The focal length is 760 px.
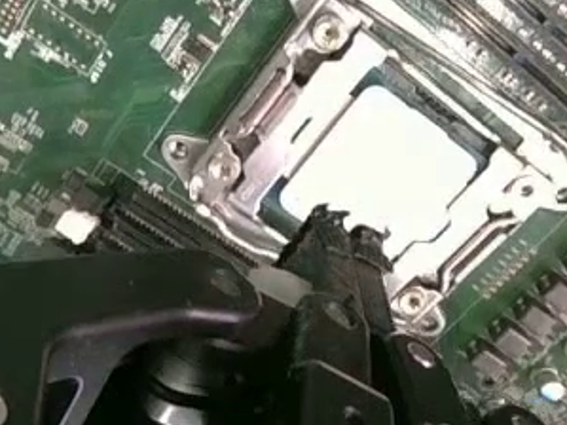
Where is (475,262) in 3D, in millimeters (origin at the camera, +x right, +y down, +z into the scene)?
(56, 15, 219)

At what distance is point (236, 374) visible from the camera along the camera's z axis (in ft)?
0.36

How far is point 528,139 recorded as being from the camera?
20.7cm

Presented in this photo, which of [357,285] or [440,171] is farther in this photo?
[440,171]

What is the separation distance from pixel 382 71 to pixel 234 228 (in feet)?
0.20

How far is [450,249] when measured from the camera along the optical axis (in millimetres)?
217

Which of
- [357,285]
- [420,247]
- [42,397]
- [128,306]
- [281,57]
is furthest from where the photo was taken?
[420,247]

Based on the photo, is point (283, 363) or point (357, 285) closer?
point (283, 363)

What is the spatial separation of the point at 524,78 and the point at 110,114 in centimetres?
11.0

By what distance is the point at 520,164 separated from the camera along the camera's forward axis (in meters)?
0.20

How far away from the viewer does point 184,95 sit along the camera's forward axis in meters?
0.21

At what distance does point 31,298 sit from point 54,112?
13.3cm

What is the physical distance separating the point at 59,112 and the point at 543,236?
0.14 m

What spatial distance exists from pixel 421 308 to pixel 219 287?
12.8 centimetres

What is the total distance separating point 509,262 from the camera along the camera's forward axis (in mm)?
224

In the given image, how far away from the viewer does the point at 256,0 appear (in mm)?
195

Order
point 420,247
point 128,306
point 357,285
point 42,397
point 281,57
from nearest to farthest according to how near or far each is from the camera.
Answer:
point 42,397, point 128,306, point 357,285, point 281,57, point 420,247

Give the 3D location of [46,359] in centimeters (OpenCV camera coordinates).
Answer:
(-2.5, 1.6, 7.9)

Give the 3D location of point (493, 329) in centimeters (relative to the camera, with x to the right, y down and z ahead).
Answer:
(6.6, 3.6, 23.2)

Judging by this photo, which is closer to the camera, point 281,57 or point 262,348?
point 262,348

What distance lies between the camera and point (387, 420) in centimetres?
9.3

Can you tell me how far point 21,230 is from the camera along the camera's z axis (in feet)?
0.74

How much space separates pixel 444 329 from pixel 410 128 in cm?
7.1
